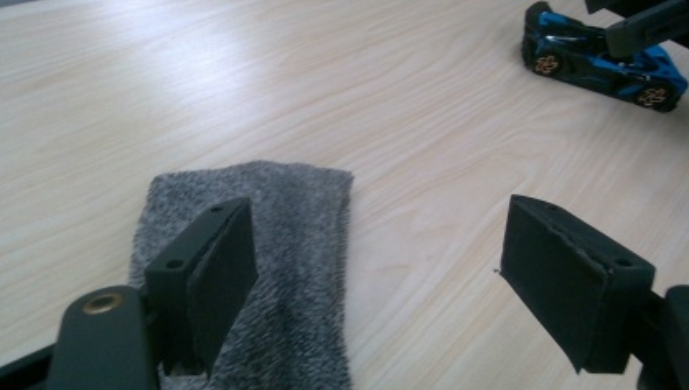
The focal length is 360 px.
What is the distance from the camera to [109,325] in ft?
0.197

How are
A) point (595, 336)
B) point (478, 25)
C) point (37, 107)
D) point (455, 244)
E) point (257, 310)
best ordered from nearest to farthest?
point (595, 336), point (257, 310), point (455, 244), point (37, 107), point (478, 25)

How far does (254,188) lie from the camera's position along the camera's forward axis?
7.59 inches

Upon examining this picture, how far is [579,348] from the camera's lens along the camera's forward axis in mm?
71

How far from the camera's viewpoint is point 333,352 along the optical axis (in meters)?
0.158

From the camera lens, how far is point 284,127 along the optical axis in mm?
244

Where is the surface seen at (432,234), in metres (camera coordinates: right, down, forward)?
(0.051, 0.023, 0.209)

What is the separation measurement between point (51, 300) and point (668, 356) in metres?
0.215

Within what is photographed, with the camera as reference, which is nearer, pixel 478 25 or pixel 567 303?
pixel 567 303

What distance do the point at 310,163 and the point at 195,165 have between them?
2.76 inches

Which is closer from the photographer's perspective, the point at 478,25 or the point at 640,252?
the point at 640,252

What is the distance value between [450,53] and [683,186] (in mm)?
204

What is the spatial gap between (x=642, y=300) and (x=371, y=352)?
12.3 centimetres

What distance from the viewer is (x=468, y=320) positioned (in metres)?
0.181

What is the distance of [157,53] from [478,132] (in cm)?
25.1

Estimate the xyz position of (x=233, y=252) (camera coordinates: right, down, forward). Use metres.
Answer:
(-0.027, 0.014, 0.088)

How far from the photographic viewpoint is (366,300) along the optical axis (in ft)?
0.593

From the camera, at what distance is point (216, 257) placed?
7.8 centimetres

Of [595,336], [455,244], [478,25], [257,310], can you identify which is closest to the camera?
[595,336]

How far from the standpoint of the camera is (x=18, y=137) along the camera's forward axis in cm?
21.2

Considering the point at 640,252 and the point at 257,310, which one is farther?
the point at 640,252

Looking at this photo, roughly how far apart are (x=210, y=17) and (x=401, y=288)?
0.919 ft

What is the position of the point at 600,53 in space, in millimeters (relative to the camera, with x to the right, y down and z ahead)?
(218, -121, 302)
